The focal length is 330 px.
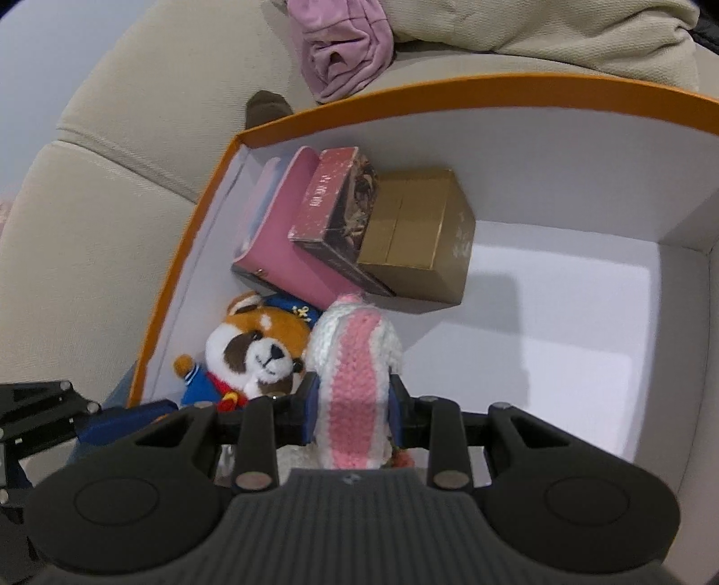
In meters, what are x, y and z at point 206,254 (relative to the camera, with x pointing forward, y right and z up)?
(0.189, -0.093, 0.029)

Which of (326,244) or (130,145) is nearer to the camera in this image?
(326,244)

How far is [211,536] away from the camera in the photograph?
0.040m

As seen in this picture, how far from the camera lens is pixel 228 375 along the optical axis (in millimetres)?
168

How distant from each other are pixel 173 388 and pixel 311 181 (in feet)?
0.479

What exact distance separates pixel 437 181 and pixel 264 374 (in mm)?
136

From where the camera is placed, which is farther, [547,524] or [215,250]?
[215,250]

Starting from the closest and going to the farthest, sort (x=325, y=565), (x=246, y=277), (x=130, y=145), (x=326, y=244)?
1. (x=325, y=565)
2. (x=326, y=244)
3. (x=246, y=277)
4. (x=130, y=145)

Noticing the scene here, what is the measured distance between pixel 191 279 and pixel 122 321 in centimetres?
16.0

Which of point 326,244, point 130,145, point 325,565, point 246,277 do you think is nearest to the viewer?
point 325,565

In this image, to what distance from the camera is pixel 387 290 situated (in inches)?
8.38

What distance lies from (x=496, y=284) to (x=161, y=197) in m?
0.319

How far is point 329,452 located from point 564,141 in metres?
0.155

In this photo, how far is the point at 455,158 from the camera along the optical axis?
155mm

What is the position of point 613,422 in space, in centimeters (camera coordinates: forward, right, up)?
(12.9, 13.3, -6.2)

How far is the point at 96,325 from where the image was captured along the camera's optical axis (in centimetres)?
25.8

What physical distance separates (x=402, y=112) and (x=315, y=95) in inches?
10.29

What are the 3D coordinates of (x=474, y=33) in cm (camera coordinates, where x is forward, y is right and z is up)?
(22.4, 10.8, 25.2)

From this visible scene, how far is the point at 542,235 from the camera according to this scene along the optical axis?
180 mm

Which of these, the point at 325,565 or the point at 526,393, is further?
the point at 526,393

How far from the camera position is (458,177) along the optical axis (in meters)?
0.169

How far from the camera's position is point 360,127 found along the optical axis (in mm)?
155

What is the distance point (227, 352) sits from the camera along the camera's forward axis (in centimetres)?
17.1
